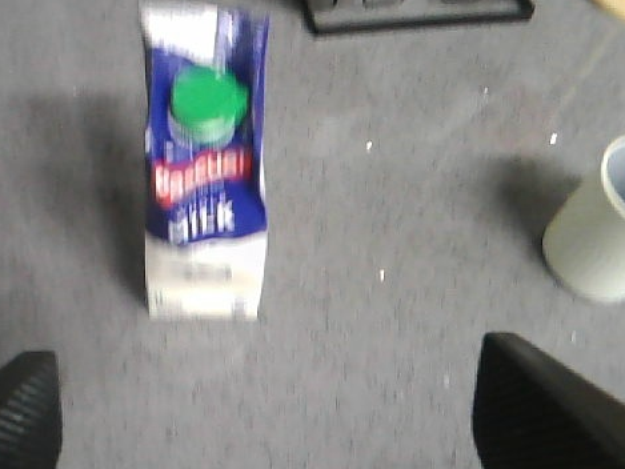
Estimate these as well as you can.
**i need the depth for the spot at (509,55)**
0.64 m from the camera.

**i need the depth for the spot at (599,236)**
0.45 m from the camera.

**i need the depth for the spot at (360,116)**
0.57 m from the camera.

